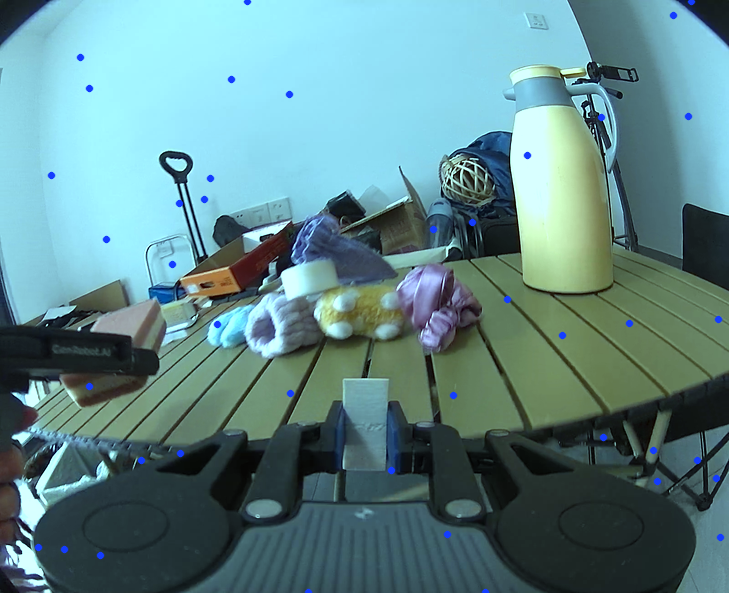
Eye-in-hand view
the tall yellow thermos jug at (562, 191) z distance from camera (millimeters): 340
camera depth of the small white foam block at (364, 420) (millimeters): 128
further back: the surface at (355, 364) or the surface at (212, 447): surface at (355, 364)
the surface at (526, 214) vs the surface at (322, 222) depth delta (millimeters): 60
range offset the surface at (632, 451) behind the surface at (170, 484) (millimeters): 264
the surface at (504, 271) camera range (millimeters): 545
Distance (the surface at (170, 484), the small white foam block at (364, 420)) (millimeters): 82
